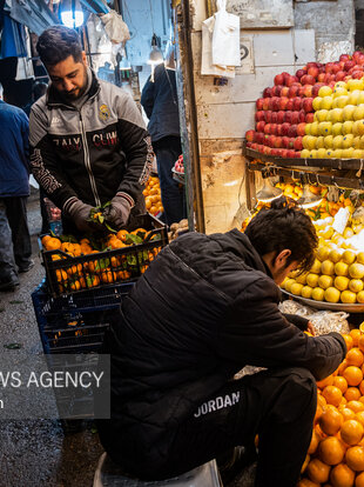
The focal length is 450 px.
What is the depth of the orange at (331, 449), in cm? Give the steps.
Edges: (331, 436), (331, 465)
True size ≈ 15.5 cm
Size in the image = 465 - 436 = 29 px
Depth = focal length × true size / size in the image = 450 × 15.5 / 29 = 240.5 cm
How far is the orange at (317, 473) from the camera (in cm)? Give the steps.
Edges: (307, 466), (329, 479)
True size ≈ 13.8 cm
Size in the image = √((329 - 307)² + (479 - 466)²) = 26 px
Depth = focal length × true size / size in the image = 450 × 13.8 / 26 = 238.8 cm
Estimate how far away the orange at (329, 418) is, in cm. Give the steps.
Edges: (338, 409), (323, 432)
True size ≈ 15.0 cm
Size in the image = √((338 - 323)² + (432 - 409)²) = 27 px
Depth = focal length × true size / size in the image = 450 × 15.0 / 27 = 250.0 cm
